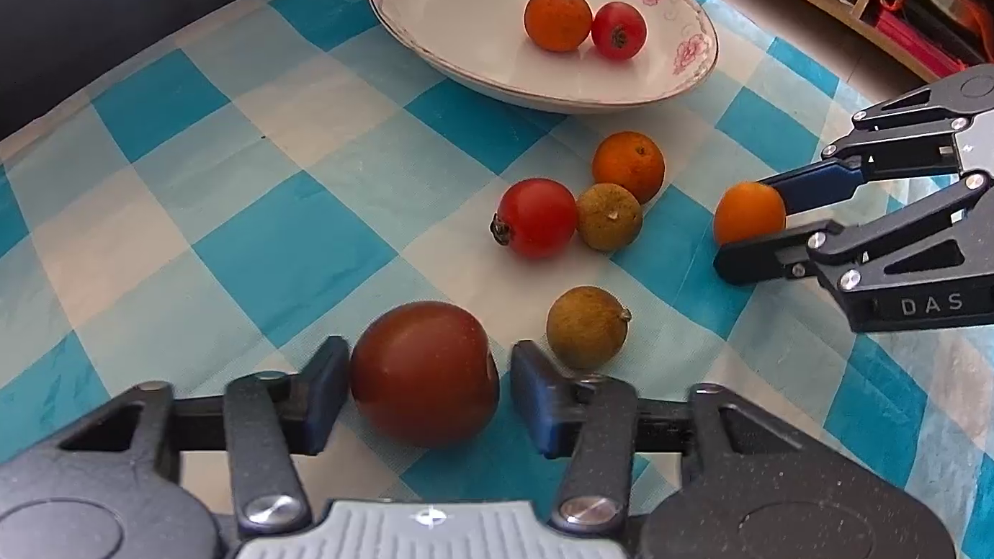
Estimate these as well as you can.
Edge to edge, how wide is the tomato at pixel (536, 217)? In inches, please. about 1.2 in
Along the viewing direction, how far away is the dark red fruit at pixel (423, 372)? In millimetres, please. about 127 mm
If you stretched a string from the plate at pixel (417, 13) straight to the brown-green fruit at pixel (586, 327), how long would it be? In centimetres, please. about 18.2 cm
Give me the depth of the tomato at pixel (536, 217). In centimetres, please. about 18.2 cm
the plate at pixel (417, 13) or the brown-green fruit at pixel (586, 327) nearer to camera the brown-green fruit
